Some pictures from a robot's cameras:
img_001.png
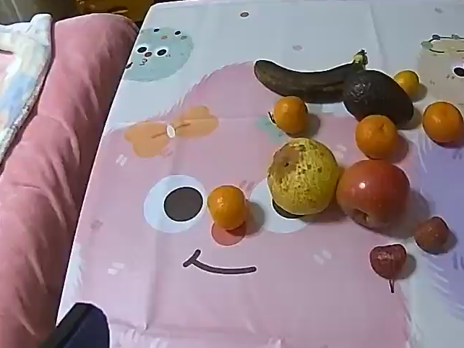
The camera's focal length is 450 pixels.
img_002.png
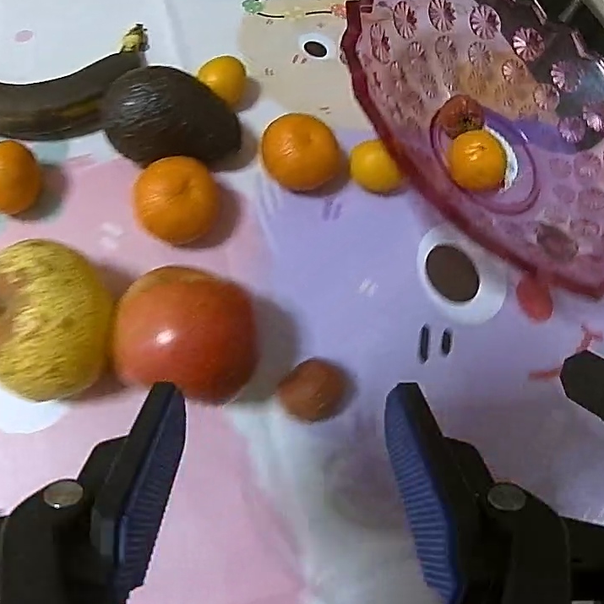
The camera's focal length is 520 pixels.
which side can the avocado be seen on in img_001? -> Right
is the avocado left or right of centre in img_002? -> Left
